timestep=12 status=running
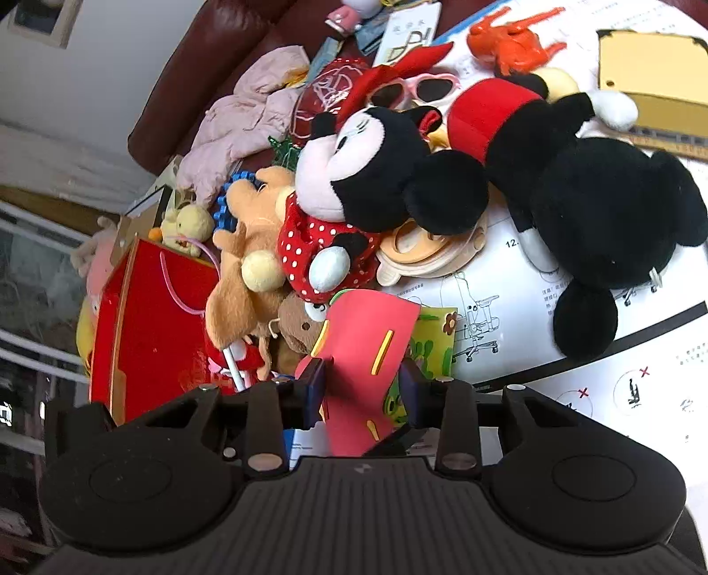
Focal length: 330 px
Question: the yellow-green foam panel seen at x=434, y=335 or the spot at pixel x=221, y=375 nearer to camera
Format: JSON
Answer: {"result": "yellow-green foam panel seen at x=434, y=335"}

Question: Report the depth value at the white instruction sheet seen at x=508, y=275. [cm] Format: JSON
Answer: {"result_cm": 24.5}

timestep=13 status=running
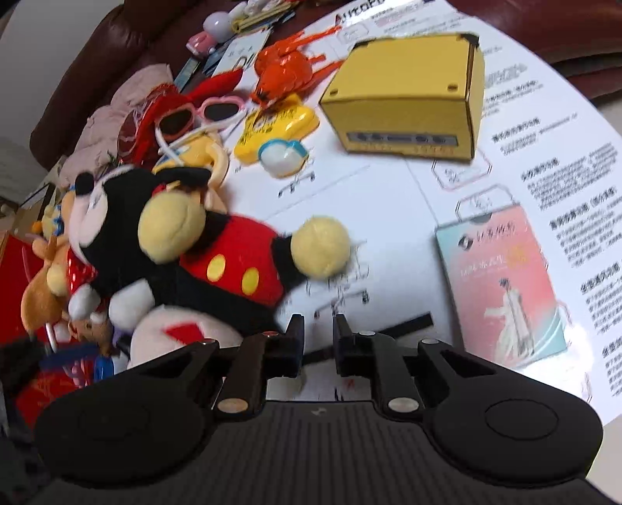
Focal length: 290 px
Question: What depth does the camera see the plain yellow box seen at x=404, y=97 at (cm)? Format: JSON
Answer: {"result_cm": 15.4}

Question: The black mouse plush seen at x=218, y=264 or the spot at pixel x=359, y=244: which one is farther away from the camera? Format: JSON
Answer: {"result": "spot at pixel x=359, y=244"}

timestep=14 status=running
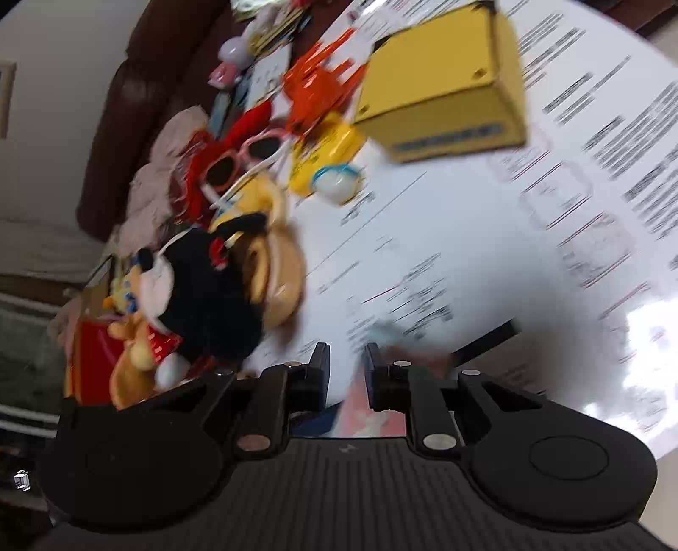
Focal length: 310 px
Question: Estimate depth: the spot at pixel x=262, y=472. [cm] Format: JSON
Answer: {"result_cm": 4.9}

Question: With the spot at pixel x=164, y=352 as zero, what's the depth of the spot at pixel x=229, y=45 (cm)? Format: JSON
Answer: {"result_cm": 36.7}

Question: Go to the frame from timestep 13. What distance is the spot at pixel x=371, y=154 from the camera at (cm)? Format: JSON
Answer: {"result_cm": 22.9}

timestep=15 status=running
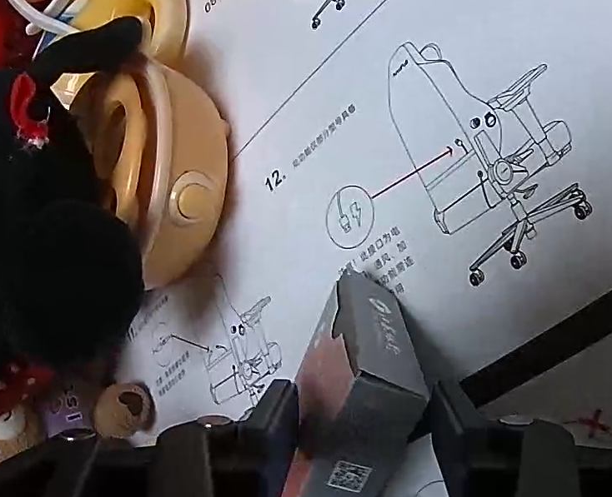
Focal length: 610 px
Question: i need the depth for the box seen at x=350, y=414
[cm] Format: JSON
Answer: {"result_cm": 12.4}

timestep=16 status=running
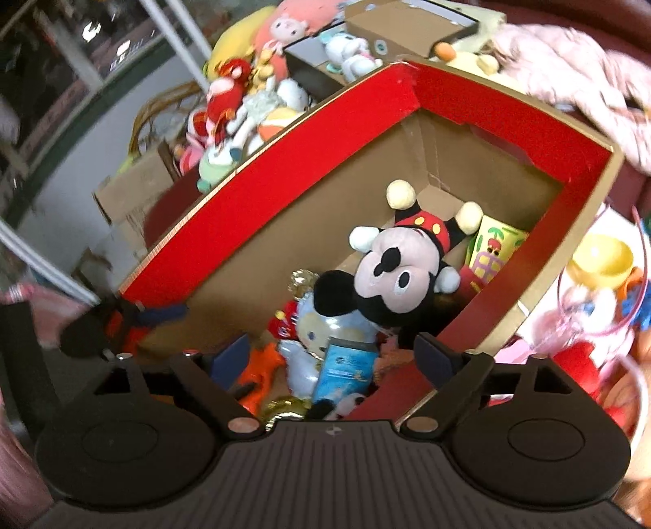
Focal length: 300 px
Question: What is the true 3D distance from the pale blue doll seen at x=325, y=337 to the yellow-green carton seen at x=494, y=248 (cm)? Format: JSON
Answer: {"result_cm": 22.1}

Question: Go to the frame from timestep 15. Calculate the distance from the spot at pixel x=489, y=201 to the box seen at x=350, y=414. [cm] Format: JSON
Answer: {"result_cm": 7.9}

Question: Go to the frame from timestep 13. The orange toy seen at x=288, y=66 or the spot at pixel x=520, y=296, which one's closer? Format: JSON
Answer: {"result": "spot at pixel x=520, y=296"}

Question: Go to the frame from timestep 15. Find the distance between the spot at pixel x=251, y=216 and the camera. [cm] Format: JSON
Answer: {"result_cm": 24.8}

